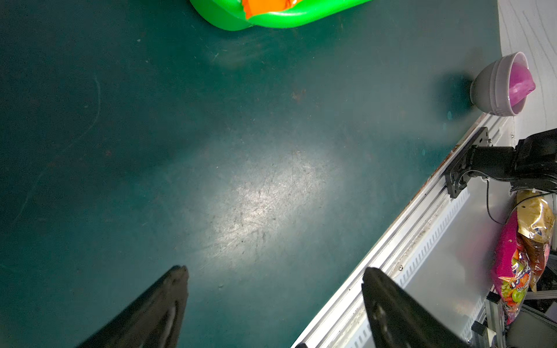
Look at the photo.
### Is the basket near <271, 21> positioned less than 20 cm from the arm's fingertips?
Yes

